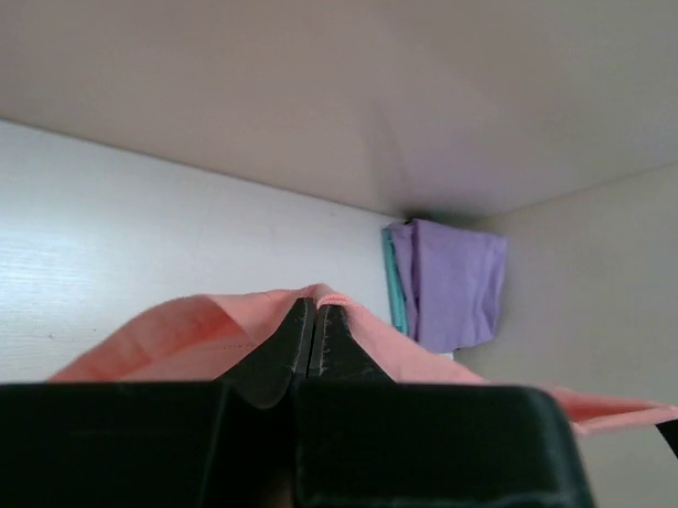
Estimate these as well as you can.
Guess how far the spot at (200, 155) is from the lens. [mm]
515 mm.
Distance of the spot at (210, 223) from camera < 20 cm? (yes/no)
No.
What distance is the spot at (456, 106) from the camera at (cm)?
46.5 cm.
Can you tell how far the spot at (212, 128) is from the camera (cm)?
45.7 cm.
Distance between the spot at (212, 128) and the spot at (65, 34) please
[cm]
16.1 cm.
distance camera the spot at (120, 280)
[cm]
44.1 cm.
